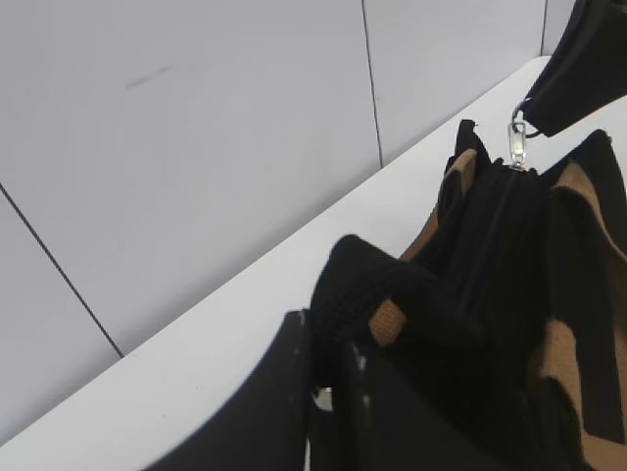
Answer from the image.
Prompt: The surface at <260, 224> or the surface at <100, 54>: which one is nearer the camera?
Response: surface at <100, 54>

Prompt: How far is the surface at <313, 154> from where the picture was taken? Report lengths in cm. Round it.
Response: 55

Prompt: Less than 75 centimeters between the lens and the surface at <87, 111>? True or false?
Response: true

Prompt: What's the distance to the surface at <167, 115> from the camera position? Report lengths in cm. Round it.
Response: 42

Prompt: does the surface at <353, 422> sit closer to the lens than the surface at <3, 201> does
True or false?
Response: true

